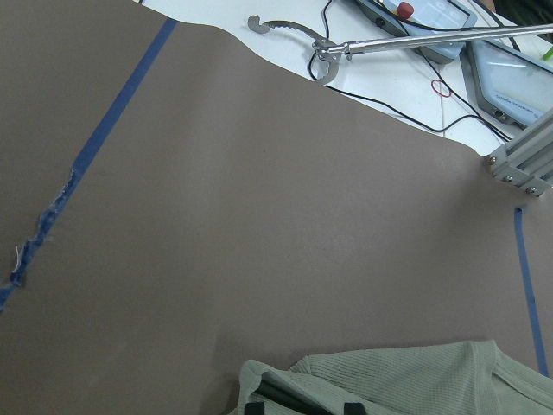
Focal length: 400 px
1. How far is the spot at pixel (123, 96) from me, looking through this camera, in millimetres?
Roughly 322 millimetres from the viewpoint.
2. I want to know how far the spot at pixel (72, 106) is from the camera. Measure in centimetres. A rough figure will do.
Looks like 30 centimetres.
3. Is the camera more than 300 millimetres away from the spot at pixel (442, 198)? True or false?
true
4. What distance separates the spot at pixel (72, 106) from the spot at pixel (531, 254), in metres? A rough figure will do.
Around 0.44 metres.
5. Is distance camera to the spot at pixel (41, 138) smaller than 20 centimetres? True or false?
false
